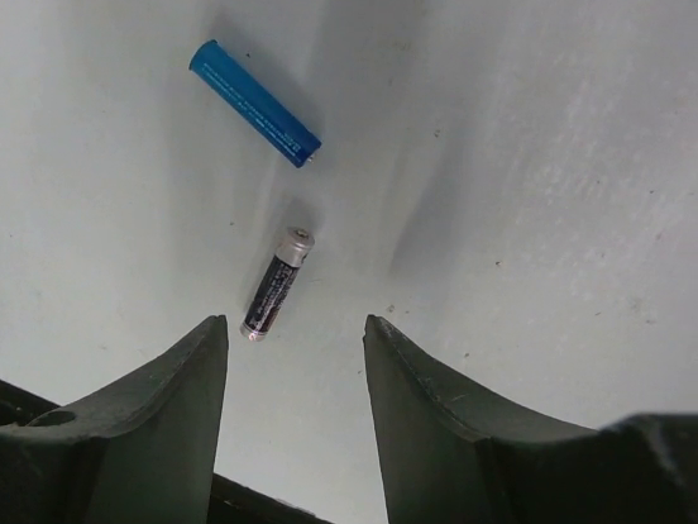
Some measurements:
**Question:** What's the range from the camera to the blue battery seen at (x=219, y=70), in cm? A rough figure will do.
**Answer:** 14 centimeters

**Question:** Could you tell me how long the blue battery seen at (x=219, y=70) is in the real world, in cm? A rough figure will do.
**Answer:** 4 centimeters

